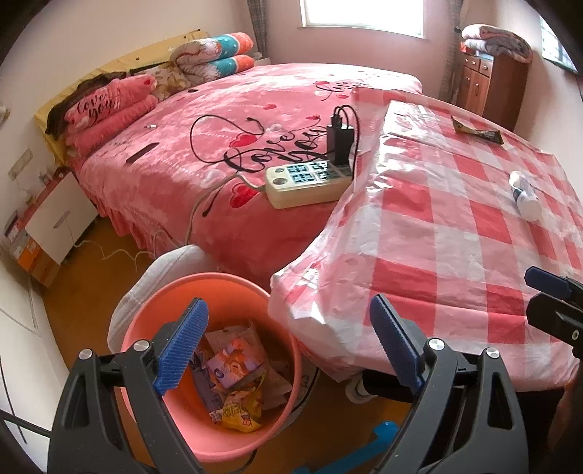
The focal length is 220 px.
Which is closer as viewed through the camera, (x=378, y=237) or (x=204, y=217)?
(x=378, y=237)

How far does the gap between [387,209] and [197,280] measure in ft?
0.73

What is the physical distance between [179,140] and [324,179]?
0.56 metres

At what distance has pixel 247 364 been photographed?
27.1cm

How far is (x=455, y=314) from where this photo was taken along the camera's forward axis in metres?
0.13

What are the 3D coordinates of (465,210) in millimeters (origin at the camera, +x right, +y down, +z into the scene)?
(196, -31, 188)

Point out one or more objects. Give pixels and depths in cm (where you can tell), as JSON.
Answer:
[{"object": "pink bed", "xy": [219, 109], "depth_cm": 77.6}, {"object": "pink bucket", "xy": [153, 328]}, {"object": "cream power strip", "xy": [310, 182], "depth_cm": 32.3}]

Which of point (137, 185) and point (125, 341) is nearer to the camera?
point (125, 341)

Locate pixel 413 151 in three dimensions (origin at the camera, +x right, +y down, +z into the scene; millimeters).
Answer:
(172, -119, 257)

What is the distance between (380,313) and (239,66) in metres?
2.10

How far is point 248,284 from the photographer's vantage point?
239 mm

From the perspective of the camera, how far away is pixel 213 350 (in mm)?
320

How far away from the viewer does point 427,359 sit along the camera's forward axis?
6.1cm

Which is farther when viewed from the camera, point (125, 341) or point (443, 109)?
point (443, 109)

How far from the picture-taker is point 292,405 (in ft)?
0.52

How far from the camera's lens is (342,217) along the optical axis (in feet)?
0.80

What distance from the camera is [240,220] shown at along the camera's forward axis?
36.6cm

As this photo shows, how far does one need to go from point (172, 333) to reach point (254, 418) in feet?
0.79
